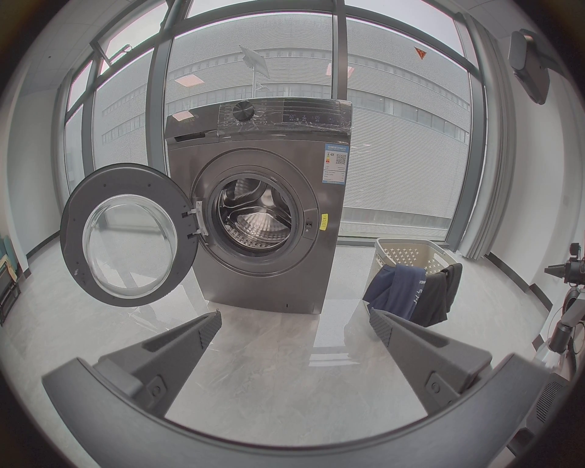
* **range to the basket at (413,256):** 73cm
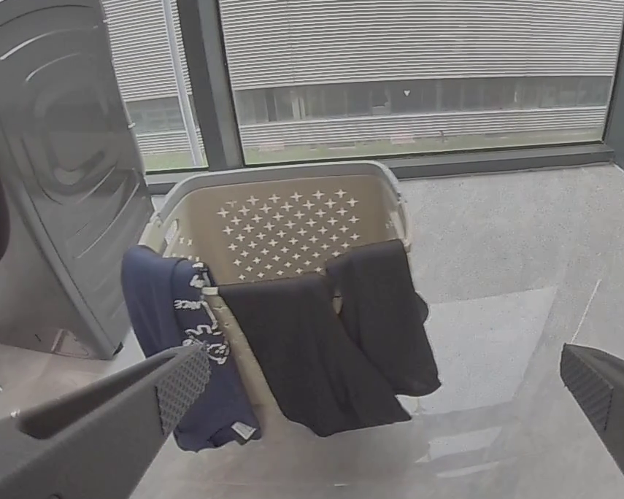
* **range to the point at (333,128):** 125cm
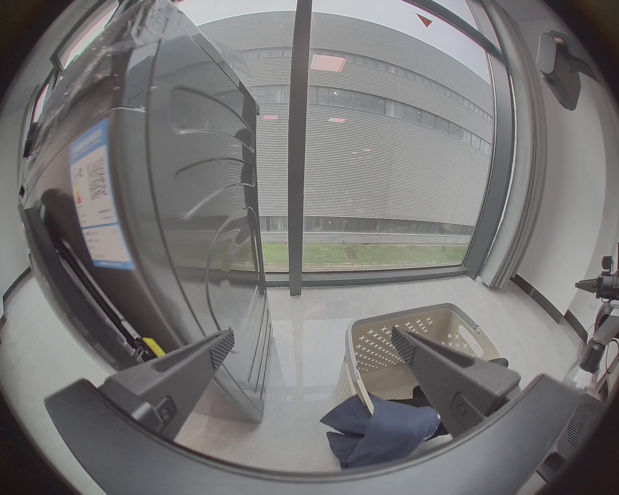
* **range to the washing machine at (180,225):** 13cm
